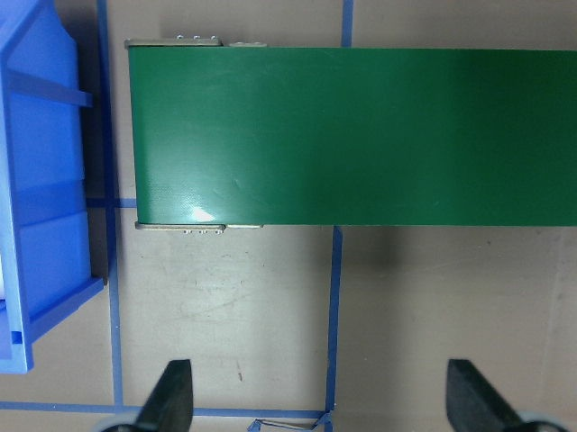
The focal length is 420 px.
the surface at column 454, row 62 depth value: 34.7 cm
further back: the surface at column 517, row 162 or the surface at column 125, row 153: The surface at column 125, row 153
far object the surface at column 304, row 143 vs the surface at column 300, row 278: The surface at column 300, row 278
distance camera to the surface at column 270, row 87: 35.1 cm
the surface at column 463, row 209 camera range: 36.5 cm
